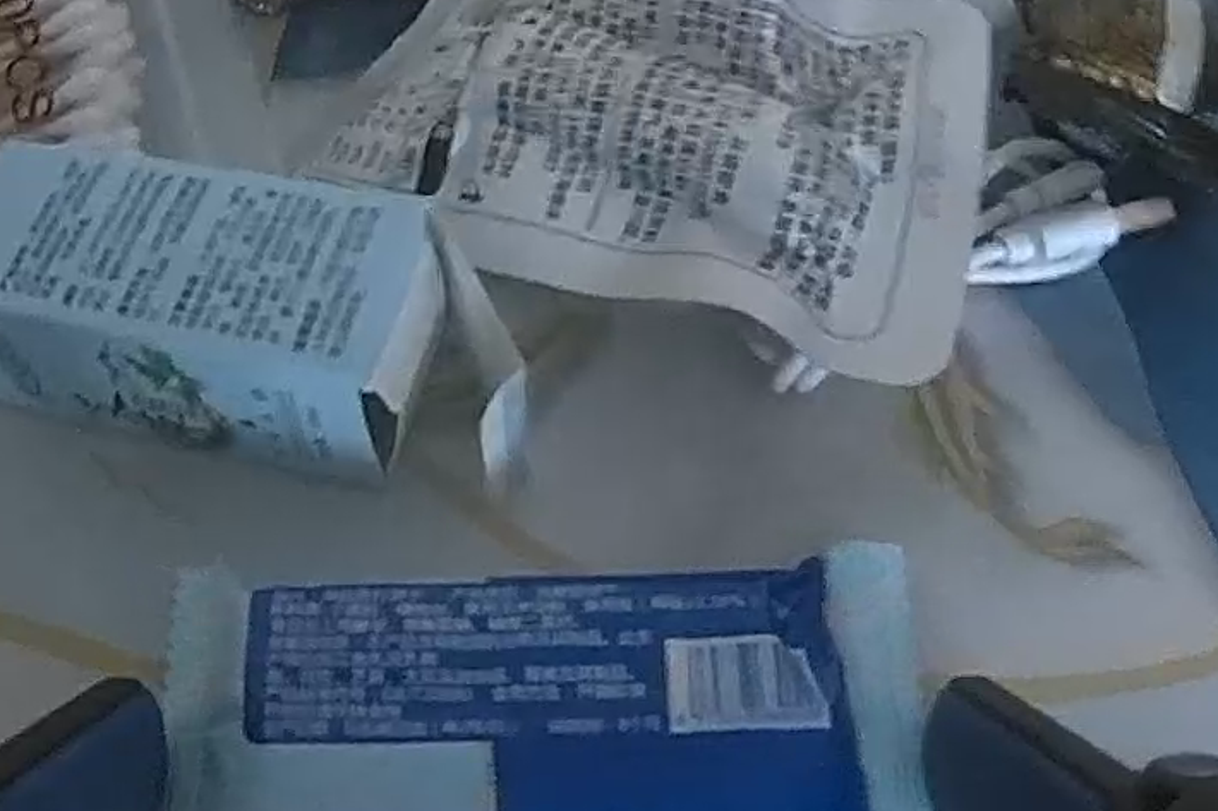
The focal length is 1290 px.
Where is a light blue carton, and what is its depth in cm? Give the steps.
Pixel: (184, 292)
Opposite edges: (150, 429), (205, 167)
Apparent size = √((205 − 150)² + (429 − 167)²) = 268 px
Physical size ≈ 3.4 cm
Depth = focal length × physical size / apparent size = 1290 × 3.4 / 268 = 16.4 cm
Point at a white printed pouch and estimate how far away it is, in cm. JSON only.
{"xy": [699, 155], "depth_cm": 16.2}
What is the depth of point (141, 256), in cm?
15.4
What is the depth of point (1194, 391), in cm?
17.3
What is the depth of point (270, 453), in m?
0.162
